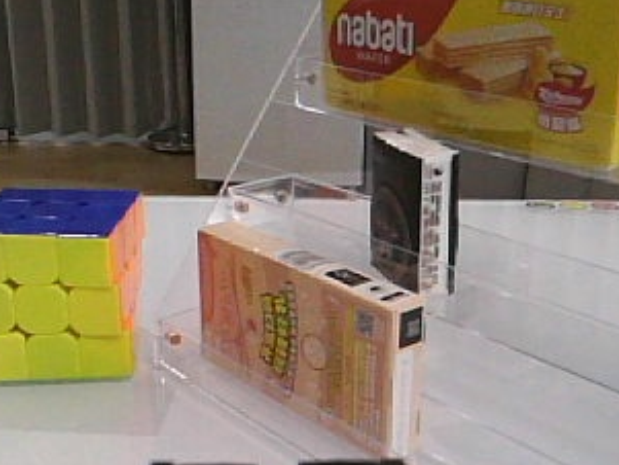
Query: The yellow nabati wafer box located at x=496, y=29 — depth? In millimetres, please.
Result: About 500 millimetres.
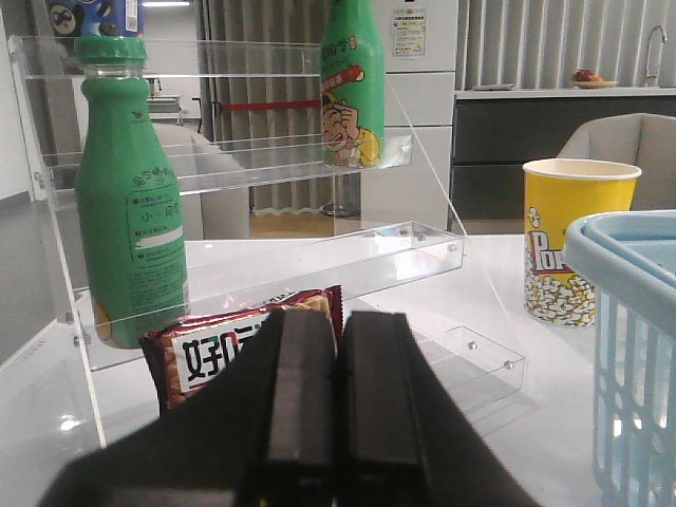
Query: The surface at x=292, y=489 — depth? In millimetres, please.
Result: About 71 millimetres.
